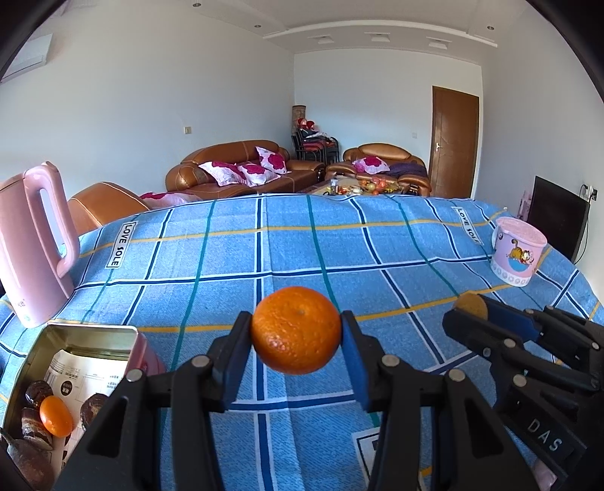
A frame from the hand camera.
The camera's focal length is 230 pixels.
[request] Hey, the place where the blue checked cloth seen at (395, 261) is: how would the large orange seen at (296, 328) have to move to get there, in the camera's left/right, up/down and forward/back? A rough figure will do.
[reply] Right: 13 centimetres / up: 3 centimetres / forward: 19 centimetres
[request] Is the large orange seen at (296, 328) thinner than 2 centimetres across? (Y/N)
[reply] N
